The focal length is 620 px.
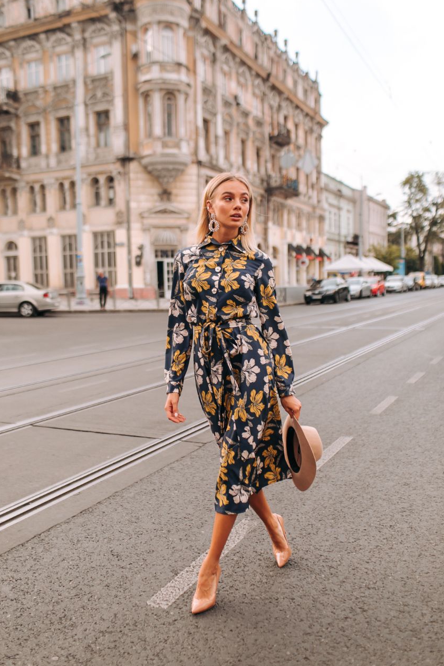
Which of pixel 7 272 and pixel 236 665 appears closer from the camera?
pixel 236 665

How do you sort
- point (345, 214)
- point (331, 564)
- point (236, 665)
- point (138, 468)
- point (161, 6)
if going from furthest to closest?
point (345, 214)
point (161, 6)
point (138, 468)
point (331, 564)
point (236, 665)

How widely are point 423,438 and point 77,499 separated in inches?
118

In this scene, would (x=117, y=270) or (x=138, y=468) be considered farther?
(x=117, y=270)

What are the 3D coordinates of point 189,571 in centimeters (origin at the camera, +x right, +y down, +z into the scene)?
(-16, 115, 296)

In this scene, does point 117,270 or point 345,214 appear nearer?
point 117,270

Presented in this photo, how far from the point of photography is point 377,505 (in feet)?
12.4

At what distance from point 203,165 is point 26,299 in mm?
14227

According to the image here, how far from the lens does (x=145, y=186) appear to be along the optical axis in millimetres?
33238

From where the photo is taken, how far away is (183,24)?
32.1 m

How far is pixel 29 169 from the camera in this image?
36275 mm

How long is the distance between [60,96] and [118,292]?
38.8 ft

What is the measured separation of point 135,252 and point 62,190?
6.29 metres

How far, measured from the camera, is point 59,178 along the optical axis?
35.2 meters

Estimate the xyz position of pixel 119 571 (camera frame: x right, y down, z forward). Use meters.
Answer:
(-0.49, 1.15, 2.98)

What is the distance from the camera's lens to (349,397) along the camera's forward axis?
7.21 metres

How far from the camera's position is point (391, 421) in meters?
5.97

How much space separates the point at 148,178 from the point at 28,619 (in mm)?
32303

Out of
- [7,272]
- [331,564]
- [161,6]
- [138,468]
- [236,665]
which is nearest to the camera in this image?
[236,665]

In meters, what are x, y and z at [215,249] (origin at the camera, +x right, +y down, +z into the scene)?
(-0.03, -0.38, 2.81)

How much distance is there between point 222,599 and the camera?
2.71 m

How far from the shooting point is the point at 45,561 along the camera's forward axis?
3107 millimetres

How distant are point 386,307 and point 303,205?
2551cm
